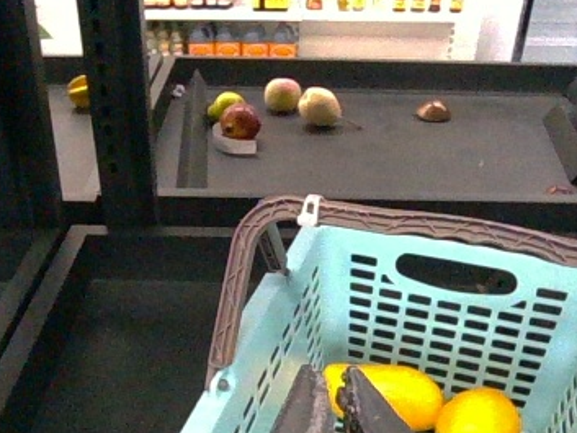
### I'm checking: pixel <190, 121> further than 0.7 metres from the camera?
Yep

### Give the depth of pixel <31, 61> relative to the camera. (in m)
0.764 metres

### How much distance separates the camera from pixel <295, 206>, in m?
0.408 metres

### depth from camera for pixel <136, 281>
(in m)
0.854 metres

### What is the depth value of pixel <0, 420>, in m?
0.561 metres

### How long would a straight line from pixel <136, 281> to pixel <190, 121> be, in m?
0.514 metres

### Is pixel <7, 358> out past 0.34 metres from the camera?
Yep

